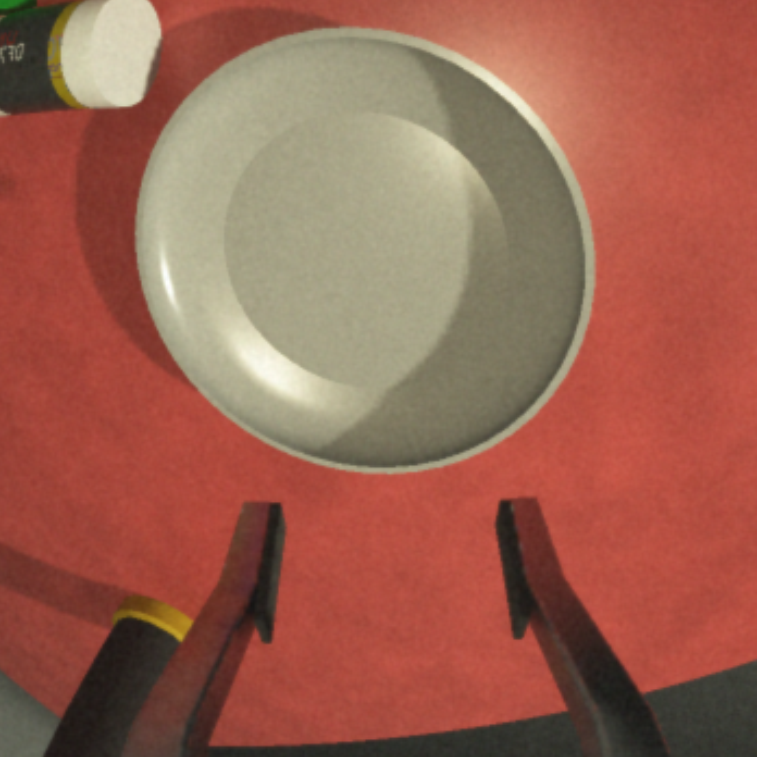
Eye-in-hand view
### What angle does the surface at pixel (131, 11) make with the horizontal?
About 90 deg.

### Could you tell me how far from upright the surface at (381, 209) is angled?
About 90 deg.

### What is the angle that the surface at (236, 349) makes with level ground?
About 23 deg.

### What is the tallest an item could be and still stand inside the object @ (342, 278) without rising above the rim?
About 0.9 inches.

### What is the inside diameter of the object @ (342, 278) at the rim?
About 7.3 inches.

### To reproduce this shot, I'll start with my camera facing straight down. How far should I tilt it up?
About 33 deg.

